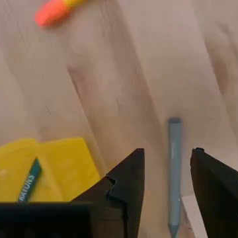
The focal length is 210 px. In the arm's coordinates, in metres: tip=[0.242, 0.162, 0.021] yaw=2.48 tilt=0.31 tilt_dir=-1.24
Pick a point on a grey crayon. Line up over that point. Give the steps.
Grey crayon: pixel (174, 168)
Going straight down, the gripper lands at: (178, 139)
Offset right in the picture ≈ -0.003 m
Offset up in the picture ≈ -0.021 m
Picture right, in the arm's axes = (cos(yaw), sin(yaw)) = (cos(2.48), sin(2.48)) = (-0.789, 0.614)
Picture up, in the arm's axes = (-sin(yaw), cos(yaw)) = (-0.614, -0.789)
Move = offset right × picture right + offset up × picture up = -0.003 × (-0.789, 0.614) + (-0.021) × (-0.614, -0.789) = (0.015, 0.015) m
New position = tip + move = (0.242, 0.162) + (0.015, 0.015) = (0.257, 0.177) m
Length of the move = √(0.015² + 0.015²) = 0.021 m
Lined up to begin with (within 0.02 m)? 0.021 ≥ 0.02, so no
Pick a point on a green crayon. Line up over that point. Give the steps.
Green crayon: pixel (26, 188)
Going straight down, the gripper lands at: (178, 139)
Offset right in the picture ≈ -0.121 m
Offset up in the picture ≈ -0.048 m
Picture right, in the arm's axes = (cos(yaw), sin(yaw)) = (cos(2.48), sin(2.48)) = (-0.789, 0.614)
Picture up, in the arm's axes = (-sin(yaw), cos(yaw)) = (-0.614, -0.789)
Move = offset right × picture right + offset up × picture up = -0.121 × (-0.789, 0.614) + (-0.048) × (-0.614, -0.789) = (0.125, -0.036) m
New position = tip + move = (0.242, 0.162) + (0.125, -0.036) = (0.367, 0.126) m
Length of the move = √(0.125² + (-0.036)²) = 0.130 m
Lined up to begin with (within 0.02 m)? 0.130 ≥ 0.02, so no
